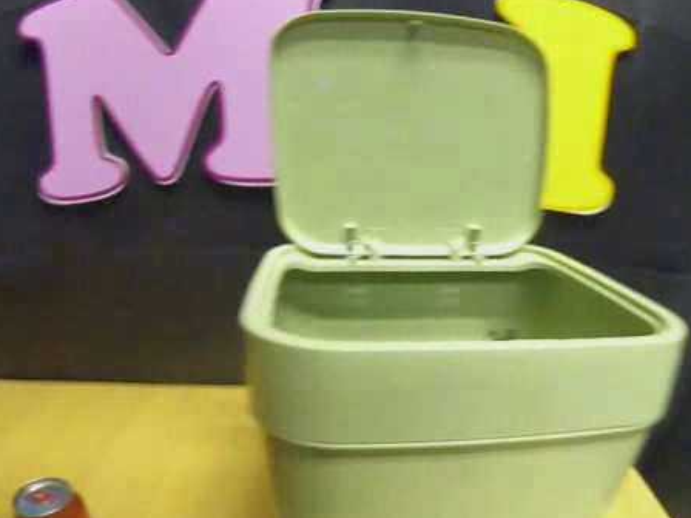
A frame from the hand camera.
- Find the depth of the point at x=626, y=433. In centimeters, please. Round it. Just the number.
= 19
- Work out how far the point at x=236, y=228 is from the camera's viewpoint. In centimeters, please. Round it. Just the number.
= 56
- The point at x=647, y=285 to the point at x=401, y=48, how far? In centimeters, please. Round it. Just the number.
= 49
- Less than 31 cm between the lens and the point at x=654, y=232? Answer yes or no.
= No.
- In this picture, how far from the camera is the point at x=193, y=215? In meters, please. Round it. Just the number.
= 0.55
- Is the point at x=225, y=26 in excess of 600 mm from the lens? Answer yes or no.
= No.
